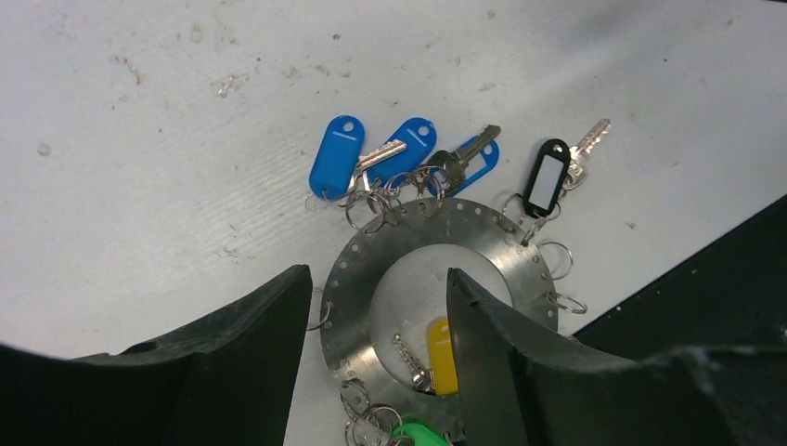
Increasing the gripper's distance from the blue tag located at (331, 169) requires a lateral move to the right.
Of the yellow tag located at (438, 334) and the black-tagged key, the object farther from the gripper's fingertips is the black-tagged key.
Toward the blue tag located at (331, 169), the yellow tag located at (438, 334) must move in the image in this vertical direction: up.
